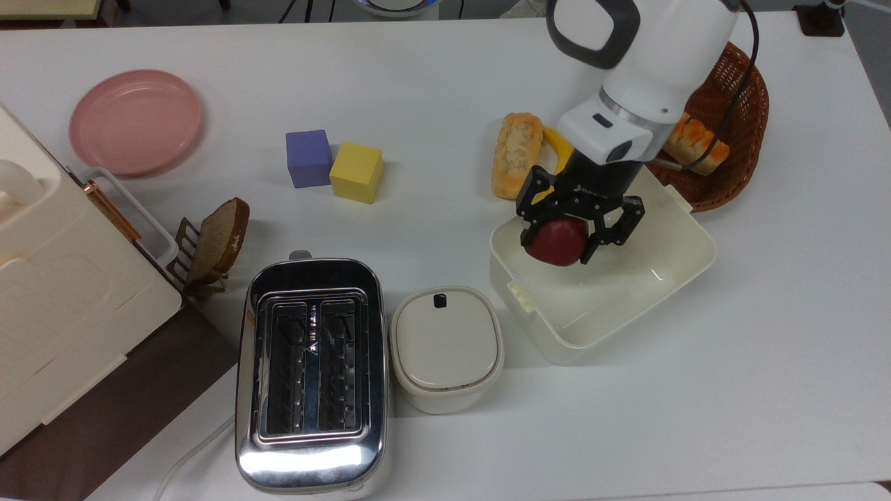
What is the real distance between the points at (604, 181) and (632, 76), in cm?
11.7
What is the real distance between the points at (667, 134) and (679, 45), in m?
0.102
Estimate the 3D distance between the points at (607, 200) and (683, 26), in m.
0.219
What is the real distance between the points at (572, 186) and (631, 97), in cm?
13.3
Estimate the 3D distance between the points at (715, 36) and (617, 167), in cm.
15.6
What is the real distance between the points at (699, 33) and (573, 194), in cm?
22.1
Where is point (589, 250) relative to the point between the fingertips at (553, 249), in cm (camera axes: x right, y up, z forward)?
4.2, -0.1, -1.6
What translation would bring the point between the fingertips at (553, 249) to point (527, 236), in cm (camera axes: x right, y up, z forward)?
-3.5, 1.5, -2.5
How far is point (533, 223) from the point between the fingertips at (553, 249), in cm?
6.1
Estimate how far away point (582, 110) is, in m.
0.624
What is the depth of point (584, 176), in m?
0.679
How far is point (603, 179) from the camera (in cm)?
67.0
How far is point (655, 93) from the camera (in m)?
0.598
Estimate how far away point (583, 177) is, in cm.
67.9
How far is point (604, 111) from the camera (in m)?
0.623
